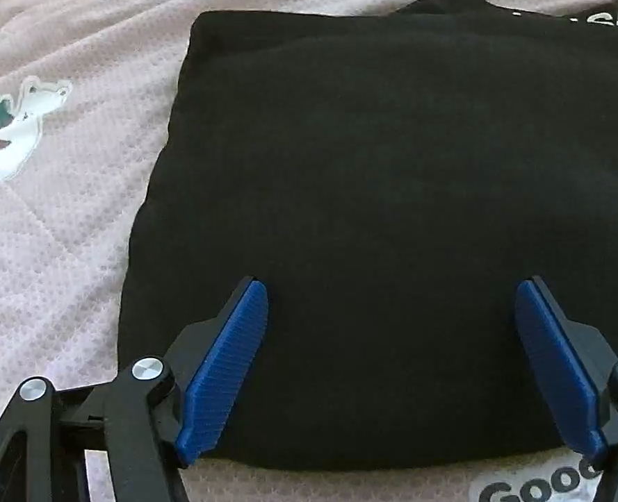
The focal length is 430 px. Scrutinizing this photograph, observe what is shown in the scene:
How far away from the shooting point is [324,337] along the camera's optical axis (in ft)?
0.403

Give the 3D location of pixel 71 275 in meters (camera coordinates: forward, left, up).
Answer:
(0.168, 0.105, -0.015)

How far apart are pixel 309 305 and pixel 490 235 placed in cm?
6.0

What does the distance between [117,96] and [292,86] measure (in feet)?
0.385

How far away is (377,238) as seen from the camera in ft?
0.431

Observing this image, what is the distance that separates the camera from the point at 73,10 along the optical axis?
10.88 inches

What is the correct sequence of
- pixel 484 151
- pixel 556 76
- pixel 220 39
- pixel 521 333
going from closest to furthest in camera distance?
1. pixel 521 333
2. pixel 484 151
3. pixel 556 76
4. pixel 220 39

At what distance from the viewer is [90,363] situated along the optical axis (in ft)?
0.480

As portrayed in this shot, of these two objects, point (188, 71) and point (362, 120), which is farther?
point (188, 71)

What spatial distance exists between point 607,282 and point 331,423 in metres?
0.096

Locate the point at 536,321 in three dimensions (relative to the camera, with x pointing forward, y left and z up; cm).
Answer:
(9.6, -5.6, -2.0)

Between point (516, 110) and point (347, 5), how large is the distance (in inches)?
5.43

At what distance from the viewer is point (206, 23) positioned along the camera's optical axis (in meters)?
0.207

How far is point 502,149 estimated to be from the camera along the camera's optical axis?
14.2 cm

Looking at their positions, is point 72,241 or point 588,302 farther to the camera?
point 72,241

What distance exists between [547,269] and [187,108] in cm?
16.8

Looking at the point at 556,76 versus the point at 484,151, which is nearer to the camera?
the point at 484,151

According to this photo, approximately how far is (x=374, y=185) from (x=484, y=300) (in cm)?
5.3

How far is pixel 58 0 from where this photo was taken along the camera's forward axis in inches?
12.18

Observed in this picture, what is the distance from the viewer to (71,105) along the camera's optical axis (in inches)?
8.97

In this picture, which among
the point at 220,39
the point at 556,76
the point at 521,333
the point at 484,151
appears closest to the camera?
the point at 521,333

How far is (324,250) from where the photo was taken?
0.133m

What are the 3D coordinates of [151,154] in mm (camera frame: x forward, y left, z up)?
(198, 79, 44)
